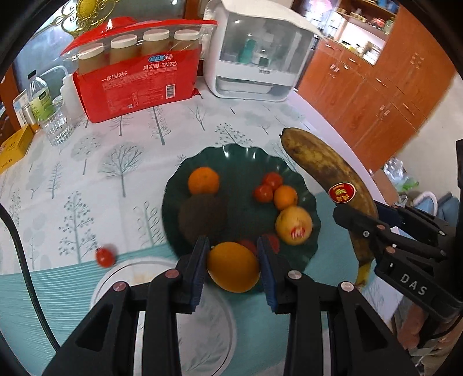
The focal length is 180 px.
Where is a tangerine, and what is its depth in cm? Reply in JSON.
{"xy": [203, 181], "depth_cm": 24.1}
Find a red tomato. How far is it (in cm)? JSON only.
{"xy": [105, 256], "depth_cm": 17.8}
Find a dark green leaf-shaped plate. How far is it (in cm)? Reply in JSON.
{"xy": [242, 162], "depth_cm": 30.3}
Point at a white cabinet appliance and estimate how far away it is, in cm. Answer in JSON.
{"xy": [257, 55], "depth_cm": 33.7}
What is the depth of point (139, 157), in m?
0.29
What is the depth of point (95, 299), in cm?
16.0
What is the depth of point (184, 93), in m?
0.38
